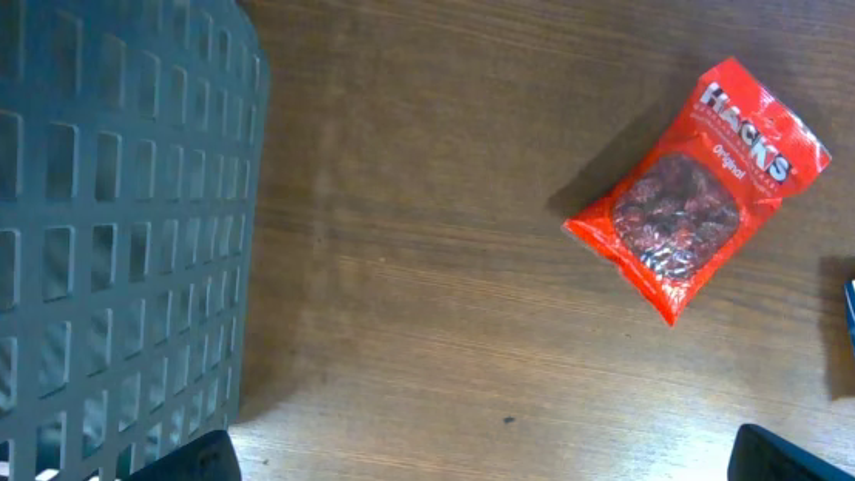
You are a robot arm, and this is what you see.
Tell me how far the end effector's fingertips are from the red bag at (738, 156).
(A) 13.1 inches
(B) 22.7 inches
A
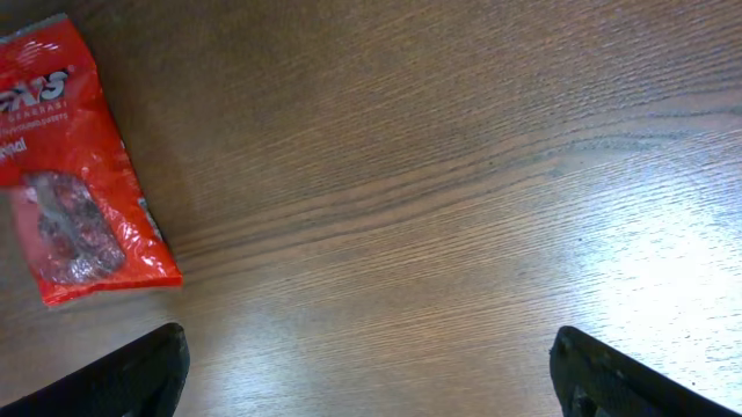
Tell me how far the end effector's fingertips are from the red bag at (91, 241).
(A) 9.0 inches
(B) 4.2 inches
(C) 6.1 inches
A
